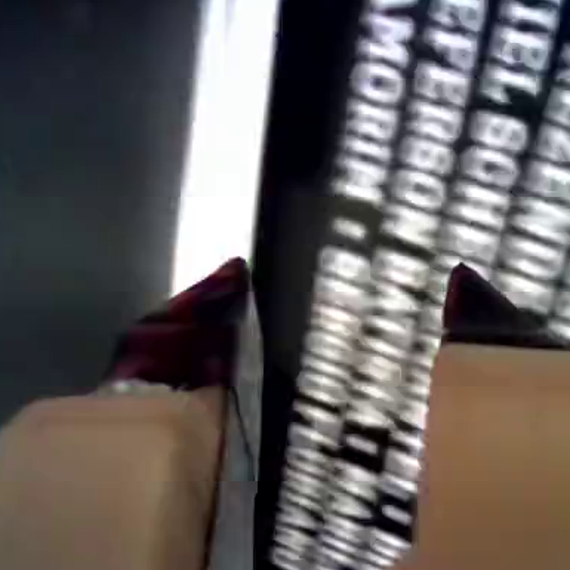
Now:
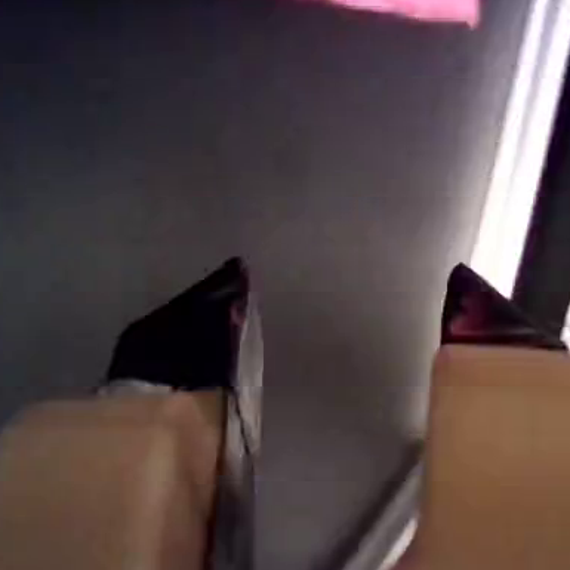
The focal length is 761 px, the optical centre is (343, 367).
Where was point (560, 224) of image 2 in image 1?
[317, 192]
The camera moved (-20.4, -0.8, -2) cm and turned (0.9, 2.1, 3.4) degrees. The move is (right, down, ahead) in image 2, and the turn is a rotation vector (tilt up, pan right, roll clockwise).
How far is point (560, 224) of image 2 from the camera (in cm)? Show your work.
In image 1: (317, 192)
Lens distortion: small
Corrected for the turn = (317, 192) rotated by (-0.9, -2.1, -3.4) degrees = (279, 207)
Parallax in x = 279 − 560 = -281 px
Pixels from centre = 279 − 343 = -64 px
Depth = (focal length × move right − pixels from centre × move ahead) ÷ parallax = (761 × (-20.4) − (-64) × (-2)) ÷ (-281) = (-15524.4 − 128) ÷ (-281) = -15652.4 ÷ (-281) = 55.7 cm
